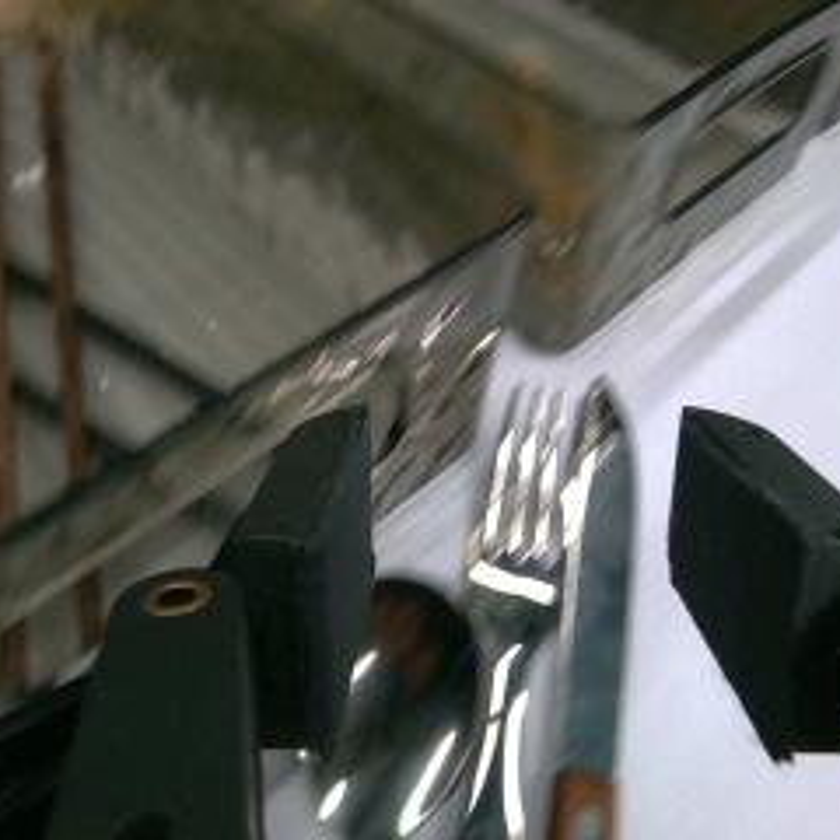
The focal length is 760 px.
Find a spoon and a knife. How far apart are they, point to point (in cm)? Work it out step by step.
Spoon: pixel (393, 771), depth ≈ 14.6 cm
Knife: pixel (600, 505), depth ≈ 19.4 cm
Offset in the image plane ≈ 6.7 cm
Depth offset = 19.4 − 14.6 = 4.8 cm
Total distance = √(offset in the image plane² + depth offset²) = √(6.7² + 4.8²) = 8.2 cm
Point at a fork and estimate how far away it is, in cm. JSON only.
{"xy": [516, 558], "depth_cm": 18.4}
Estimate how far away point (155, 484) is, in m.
0.108
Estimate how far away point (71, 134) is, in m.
0.257
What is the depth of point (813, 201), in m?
0.279
